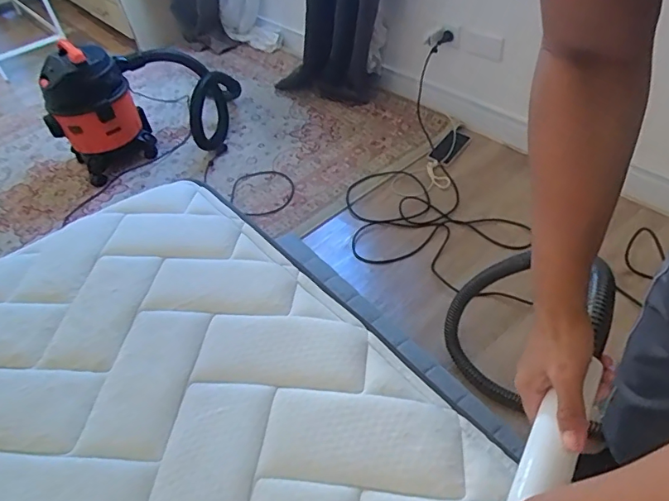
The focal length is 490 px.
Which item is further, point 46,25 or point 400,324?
point 46,25

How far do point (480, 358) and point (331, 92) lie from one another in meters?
1.222

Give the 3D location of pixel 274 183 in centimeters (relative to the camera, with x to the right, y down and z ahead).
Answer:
(-19.1, -21.5, 155.2)

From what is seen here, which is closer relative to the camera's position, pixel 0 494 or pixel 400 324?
pixel 0 494

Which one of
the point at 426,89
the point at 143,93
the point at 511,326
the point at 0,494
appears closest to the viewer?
the point at 0,494

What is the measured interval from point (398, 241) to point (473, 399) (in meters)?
0.565

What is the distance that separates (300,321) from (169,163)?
1236mm

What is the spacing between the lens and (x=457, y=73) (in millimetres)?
1480

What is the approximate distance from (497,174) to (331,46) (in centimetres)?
72.6

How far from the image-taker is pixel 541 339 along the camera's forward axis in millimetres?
429

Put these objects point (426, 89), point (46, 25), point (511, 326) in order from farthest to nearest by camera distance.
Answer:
point (46, 25), point (426, 89), point (511, 326)

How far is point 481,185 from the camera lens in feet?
4.664

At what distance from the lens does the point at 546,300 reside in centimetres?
41.6

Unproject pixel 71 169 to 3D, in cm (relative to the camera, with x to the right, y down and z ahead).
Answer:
(-94.8, -29.1, 175.4)

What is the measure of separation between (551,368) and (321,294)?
32.9cm

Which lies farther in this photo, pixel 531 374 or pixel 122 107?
pixel 122 107

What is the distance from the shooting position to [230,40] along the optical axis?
91.21 inches

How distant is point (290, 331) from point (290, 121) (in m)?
1.344

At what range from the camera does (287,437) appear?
51.6 cm

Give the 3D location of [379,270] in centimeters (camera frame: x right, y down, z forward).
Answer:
(11.8, 5.3, 126.8)

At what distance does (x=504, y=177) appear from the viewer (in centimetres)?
143.0

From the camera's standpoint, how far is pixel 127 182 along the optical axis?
165.1cm

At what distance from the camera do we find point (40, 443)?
0.540 m
